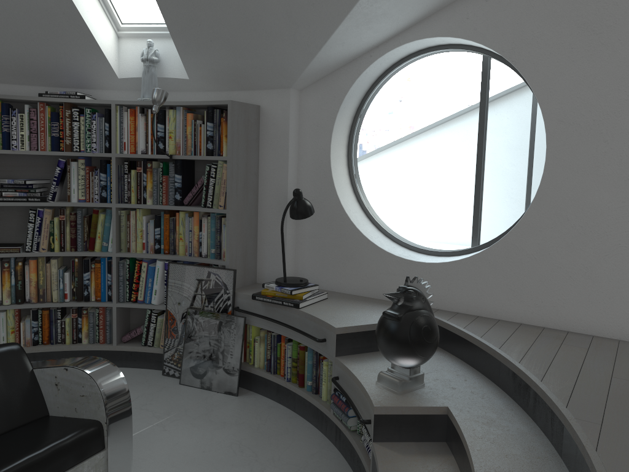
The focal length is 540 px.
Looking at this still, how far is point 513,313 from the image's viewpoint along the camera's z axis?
11.0 ft

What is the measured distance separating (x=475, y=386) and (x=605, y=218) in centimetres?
122

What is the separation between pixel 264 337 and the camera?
3.83 metres

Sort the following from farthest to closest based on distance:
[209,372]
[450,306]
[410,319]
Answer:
[209,372] → [450,306] → [410,319]

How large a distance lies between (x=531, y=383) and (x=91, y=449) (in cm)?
197

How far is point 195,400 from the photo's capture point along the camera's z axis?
3711mm

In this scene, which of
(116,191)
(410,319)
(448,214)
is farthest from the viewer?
(448,214)

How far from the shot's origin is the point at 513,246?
3331 millimetres

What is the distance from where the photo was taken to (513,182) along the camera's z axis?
126 feet

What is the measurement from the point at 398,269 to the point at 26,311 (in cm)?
299

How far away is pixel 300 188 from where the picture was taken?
4.13 metres

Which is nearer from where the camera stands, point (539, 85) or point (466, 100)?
point (539, 85)

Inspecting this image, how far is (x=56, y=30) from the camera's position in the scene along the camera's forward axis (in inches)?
150

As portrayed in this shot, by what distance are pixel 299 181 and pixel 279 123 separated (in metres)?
0.46

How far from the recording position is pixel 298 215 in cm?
372

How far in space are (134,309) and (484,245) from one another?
112 inches

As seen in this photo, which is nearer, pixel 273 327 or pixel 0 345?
pixel 0 345

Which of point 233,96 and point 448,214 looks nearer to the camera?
point 233,96

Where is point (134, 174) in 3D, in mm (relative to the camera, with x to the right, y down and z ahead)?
(-1373, -346, 4148)

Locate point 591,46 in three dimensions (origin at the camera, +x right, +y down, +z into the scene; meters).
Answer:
(1.54, -0.97, 3.04)

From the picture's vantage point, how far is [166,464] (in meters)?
2.91

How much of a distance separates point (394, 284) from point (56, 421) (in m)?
2.20

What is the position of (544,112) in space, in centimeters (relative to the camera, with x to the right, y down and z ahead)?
(135, -63, 319)
